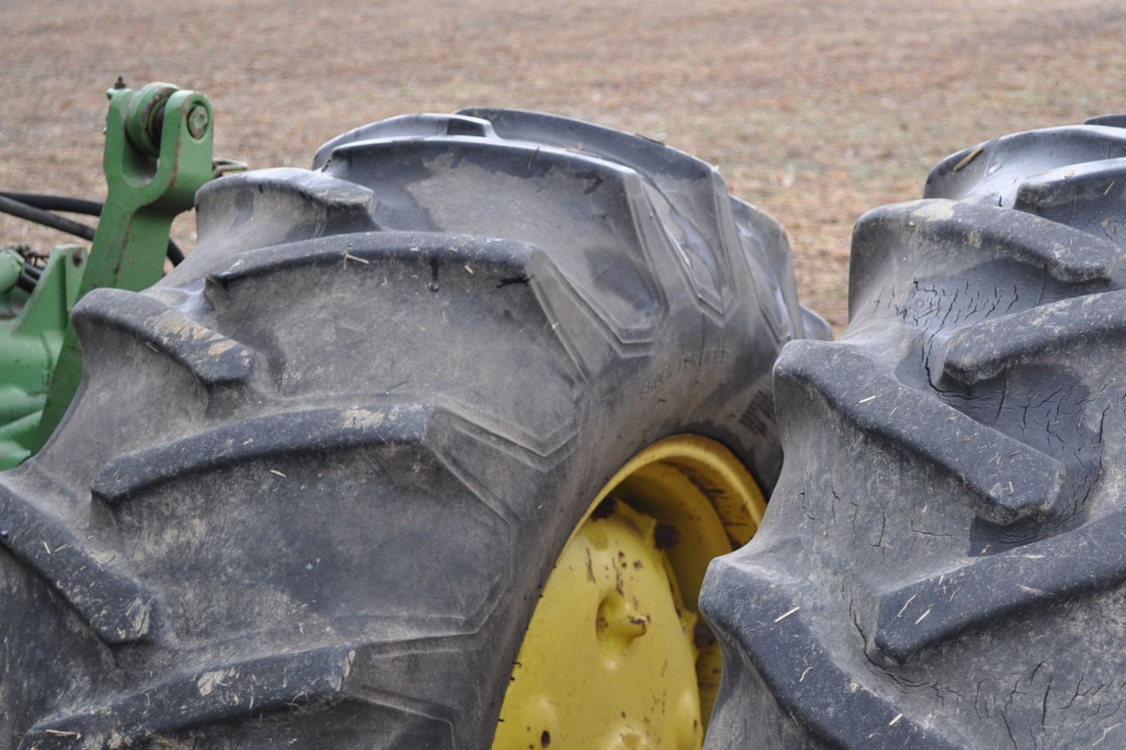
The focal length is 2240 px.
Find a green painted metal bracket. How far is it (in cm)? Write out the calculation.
Position in the image: (137, 204)
Endpoints: (42, 443), (181, 89)
Size in pixels = √((181 − 42)² + (443 − 89)²) = 380 px
Physical size ≈ 31.9 cm
Distance = focal length × physical size / size in pixels = 2240 × 31.9 / 380 = 188.0 cm
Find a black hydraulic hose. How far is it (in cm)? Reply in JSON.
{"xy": [55, 203], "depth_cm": 227.2}
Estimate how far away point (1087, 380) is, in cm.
135.1
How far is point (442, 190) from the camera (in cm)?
162.4
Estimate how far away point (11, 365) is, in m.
1.974
